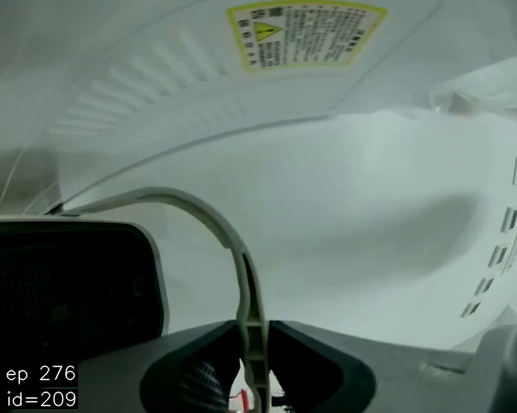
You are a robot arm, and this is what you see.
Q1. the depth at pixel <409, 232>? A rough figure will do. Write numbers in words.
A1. Two hundred seventy-seven millimetres.

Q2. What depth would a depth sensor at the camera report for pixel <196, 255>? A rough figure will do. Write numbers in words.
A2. Three hundred twenty millimetres.

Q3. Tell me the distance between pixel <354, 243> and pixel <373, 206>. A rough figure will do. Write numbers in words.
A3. Seventy-seven millimetres.

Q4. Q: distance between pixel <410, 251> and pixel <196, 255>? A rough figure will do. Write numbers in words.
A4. Four hundred fifty-four millimetres.

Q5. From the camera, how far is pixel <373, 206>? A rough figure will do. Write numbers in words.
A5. Two hundred seventy-two millimetres.

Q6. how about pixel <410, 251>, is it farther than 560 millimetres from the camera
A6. Nope.

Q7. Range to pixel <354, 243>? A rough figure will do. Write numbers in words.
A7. Two hundred ninety-one millimetres.

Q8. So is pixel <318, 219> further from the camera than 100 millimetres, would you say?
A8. Yep.

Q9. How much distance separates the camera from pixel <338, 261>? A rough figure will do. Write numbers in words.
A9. Three hundred two millimetres.

